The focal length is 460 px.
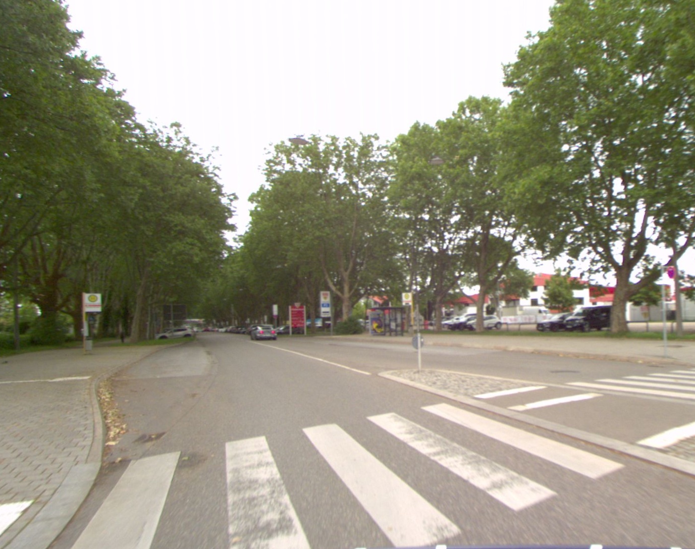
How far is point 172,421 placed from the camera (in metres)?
9.09

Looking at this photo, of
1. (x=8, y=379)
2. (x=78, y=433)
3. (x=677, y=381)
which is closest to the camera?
(x=78, y=433)

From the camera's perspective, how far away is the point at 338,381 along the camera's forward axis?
1258 centimetres

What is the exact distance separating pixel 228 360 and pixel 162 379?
7.40m

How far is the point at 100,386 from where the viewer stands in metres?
14.8

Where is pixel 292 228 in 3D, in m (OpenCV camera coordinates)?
(-4.81, -4.46, 49.36)

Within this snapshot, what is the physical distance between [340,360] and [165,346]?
2428 centimetres

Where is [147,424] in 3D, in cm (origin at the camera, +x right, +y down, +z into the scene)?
(-338, 269, 881)

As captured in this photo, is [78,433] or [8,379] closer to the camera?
[78,433]

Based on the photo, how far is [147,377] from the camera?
17.5m

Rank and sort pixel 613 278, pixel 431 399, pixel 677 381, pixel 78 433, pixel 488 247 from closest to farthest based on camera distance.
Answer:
pixel 78 433 → pixel 431 399 → pixel 677 381 → pixel 613 278 → pixel 488 247

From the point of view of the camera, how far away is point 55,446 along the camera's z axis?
712 cm

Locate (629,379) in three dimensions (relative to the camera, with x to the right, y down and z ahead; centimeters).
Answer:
(771, 283, 1109)

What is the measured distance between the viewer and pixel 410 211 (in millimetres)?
35958

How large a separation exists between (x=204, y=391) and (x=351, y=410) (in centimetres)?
569

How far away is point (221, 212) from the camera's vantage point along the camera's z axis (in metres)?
45.0

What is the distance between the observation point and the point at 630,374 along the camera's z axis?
40.4 ft

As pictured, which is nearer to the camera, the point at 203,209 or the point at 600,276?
the point at 600,276

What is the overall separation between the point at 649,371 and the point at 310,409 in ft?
34.7

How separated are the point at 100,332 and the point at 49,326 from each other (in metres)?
29.3

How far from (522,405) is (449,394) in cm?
183

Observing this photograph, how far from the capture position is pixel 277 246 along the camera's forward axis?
2356 inches

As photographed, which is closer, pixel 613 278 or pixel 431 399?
pixel 431 399
